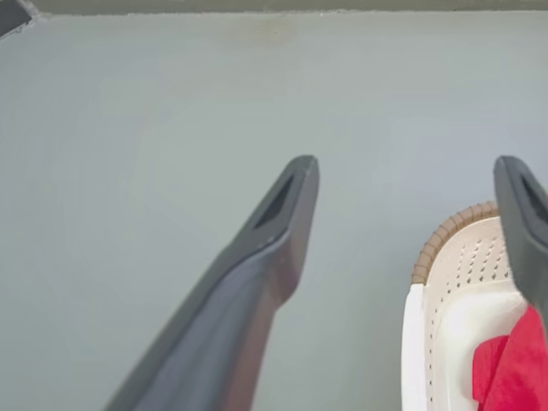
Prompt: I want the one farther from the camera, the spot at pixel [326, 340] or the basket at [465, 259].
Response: the spot at pixel [326, 340]

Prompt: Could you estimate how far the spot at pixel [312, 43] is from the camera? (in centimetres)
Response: 55.7 centimetres

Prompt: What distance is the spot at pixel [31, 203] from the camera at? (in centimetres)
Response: 54.1 centimetres

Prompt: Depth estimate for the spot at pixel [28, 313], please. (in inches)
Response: 19.3 inches

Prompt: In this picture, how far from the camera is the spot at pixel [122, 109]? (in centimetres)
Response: 57.1 centimetres

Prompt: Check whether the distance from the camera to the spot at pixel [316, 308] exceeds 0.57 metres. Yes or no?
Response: no

